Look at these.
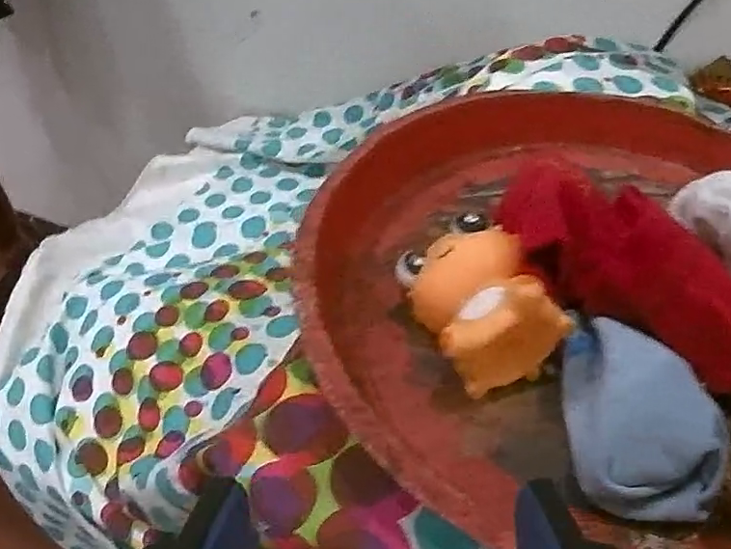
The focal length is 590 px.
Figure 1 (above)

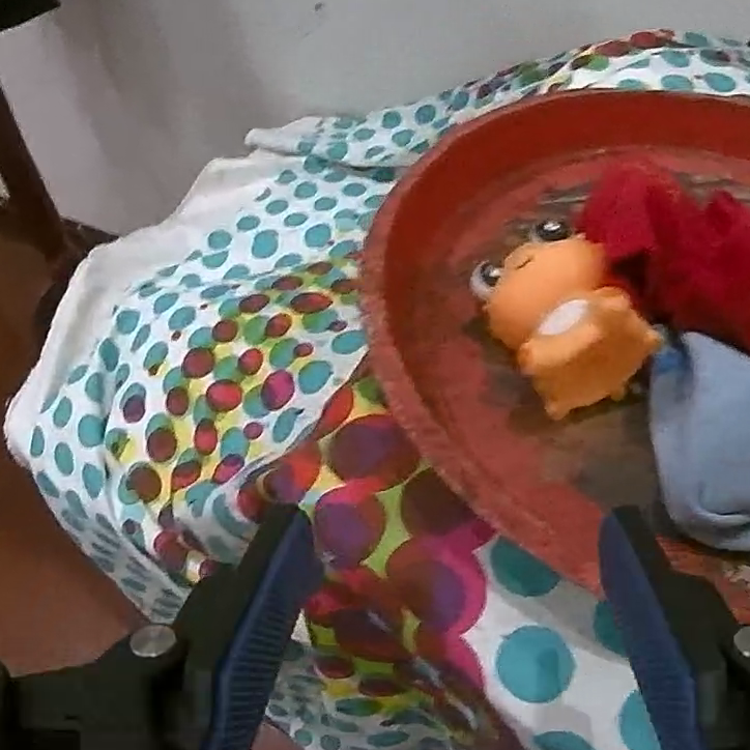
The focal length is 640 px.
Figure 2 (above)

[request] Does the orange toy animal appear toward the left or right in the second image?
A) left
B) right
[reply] B)
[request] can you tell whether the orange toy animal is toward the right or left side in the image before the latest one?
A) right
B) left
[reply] A)
